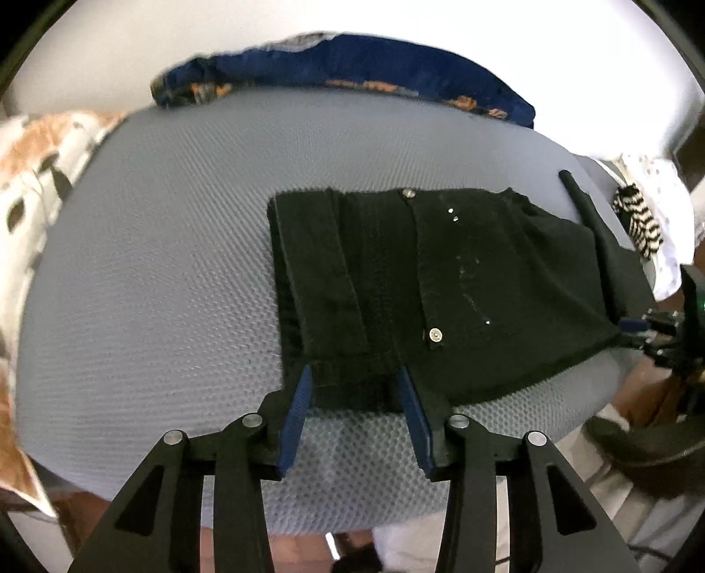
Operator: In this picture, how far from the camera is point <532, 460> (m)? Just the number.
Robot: 0.056
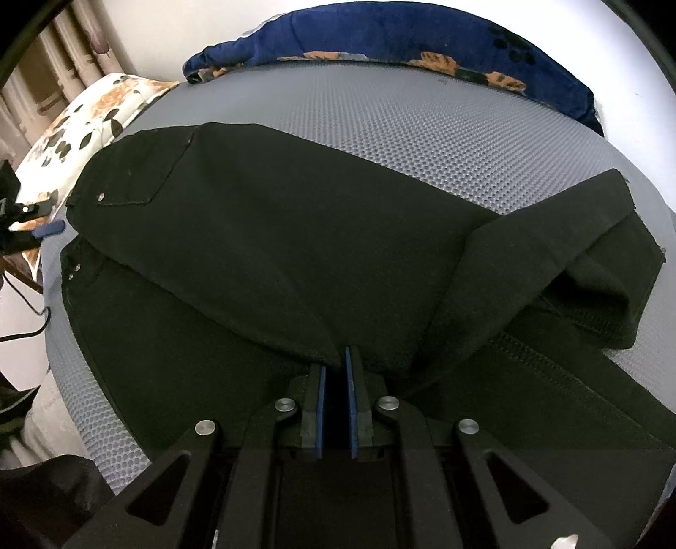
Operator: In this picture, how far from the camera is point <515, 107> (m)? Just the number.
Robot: 0.209
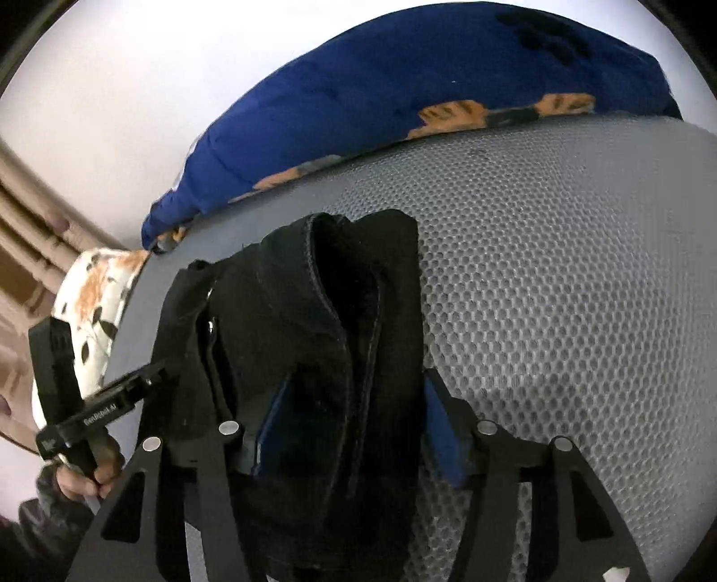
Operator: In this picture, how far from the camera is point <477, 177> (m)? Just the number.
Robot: 0.163
